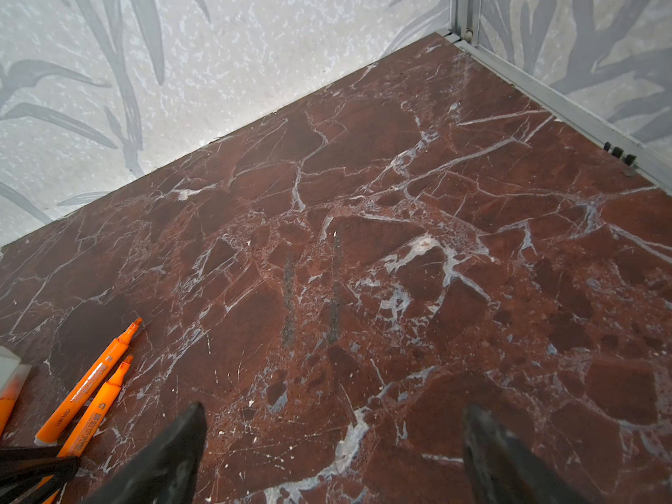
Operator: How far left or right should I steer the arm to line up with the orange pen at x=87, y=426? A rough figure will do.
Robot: 22cm to the left
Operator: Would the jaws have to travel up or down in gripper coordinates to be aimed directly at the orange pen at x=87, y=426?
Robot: down
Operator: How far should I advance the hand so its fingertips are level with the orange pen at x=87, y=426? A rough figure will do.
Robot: 10cm
